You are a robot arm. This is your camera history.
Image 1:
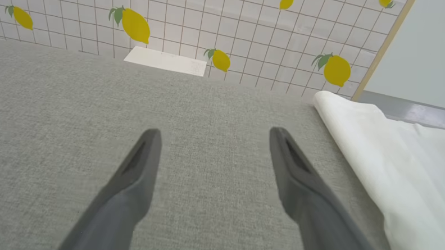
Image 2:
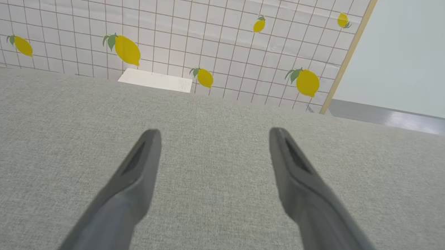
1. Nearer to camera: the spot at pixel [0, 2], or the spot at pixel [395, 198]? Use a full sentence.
Between the spot at pixel [0, 2] and the spot at pixel [395, 198], the one more in the foreground is the spot at pixel [395, 198].
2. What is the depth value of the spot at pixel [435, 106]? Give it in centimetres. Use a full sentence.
From the lens, the spot at pixel [435, 106] is about 113.6 cm away.
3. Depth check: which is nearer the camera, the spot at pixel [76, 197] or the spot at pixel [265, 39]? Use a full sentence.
Depth-wise, of the spot at pixel [76, 197] and the spot at pixel [265, 39], the nearer is the spot at pixel [76, 197].
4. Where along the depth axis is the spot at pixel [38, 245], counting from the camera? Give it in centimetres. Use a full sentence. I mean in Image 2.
Measured from the camera, the spot at pixel [38, 245] is 17.3 cm away.
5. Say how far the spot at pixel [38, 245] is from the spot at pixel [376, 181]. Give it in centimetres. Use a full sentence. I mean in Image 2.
The distance from the spot at pixel [38, 245] to the spot at pixel [376, 181] is 30.7 cm.
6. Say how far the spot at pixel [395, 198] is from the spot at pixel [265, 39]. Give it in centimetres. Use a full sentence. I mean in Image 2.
The estimated distance from the spot at pixel [265, 39] to the spot at pixel [395, 198] is 62.6 cm.
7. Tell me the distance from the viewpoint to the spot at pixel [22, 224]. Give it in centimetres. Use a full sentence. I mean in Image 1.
Relative to the camera, the spot at pixel [22, 224] sits at a depth of 13.4 cm.
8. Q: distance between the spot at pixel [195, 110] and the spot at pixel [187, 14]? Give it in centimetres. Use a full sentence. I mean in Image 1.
distance from the spot at pixel [195, 110] to the spot at pixel [187, 14] is roughly 54.9 cm
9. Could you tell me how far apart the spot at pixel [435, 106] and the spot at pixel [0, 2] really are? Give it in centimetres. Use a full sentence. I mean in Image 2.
The 3D distance between the spot at pixel [435, 106] and the spot at pixel [0, 2] comes to 156.7 cm.
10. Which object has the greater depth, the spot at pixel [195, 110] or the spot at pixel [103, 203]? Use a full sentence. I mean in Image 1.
Measured from the camera, the farther of the spot at pixel [195, 110] and the spot at pixel [103, 203] is the spot at pixel [195, 110].
